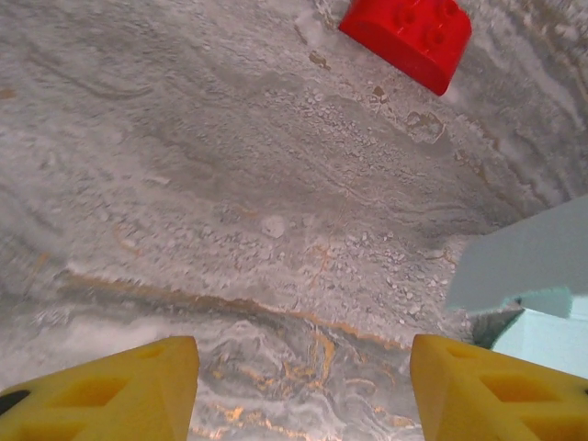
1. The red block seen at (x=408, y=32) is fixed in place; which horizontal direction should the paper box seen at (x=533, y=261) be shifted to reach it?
left
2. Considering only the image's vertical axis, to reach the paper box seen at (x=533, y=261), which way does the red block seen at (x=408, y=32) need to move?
down
